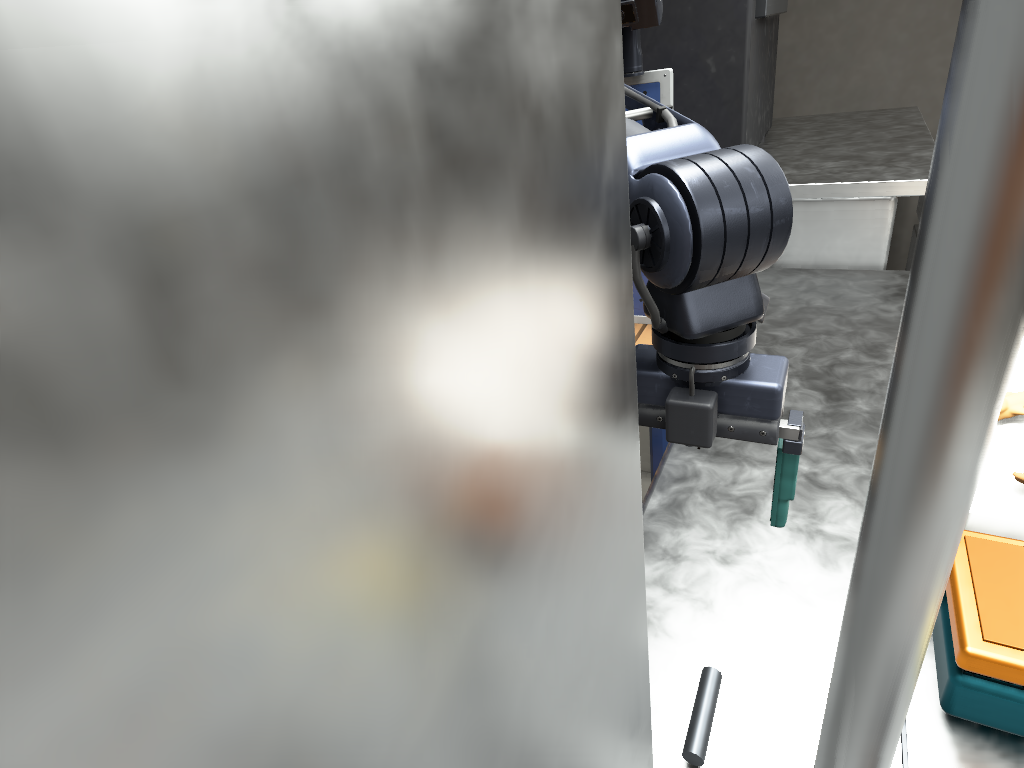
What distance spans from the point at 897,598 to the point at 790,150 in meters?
2.027

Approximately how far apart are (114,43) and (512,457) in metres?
0.165

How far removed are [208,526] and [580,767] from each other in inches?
12.76

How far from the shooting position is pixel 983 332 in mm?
195

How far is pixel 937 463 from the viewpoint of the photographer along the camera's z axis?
0.728ft

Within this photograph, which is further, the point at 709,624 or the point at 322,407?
the point at 709,624

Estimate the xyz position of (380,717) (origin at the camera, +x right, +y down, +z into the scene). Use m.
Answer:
(-0.037, 0.093, 0.165)

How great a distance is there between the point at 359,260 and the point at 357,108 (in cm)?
3.3

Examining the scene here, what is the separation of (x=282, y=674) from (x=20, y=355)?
0.282ft

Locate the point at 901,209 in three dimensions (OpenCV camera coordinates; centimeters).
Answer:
(168.3, -75.4, 256.5)

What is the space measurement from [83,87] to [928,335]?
239mm

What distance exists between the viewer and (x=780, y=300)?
1518mm

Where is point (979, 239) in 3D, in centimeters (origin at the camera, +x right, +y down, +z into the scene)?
(14.4, -4.5, 18.3)

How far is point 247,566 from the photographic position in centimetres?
11.9

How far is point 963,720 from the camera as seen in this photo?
23.54 inches

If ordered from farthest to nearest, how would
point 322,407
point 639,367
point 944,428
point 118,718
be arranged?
point 639,367 → point 944,428 → point 322,407 → point 118,718

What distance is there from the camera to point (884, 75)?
236.9 cm

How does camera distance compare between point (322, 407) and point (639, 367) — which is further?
point (639, 367)

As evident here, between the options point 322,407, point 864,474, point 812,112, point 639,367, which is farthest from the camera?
point 812,112

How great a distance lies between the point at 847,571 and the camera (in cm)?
77.3

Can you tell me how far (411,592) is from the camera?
0.172 meters

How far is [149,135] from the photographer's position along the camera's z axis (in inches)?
3.67

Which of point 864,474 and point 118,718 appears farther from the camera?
point 864,474
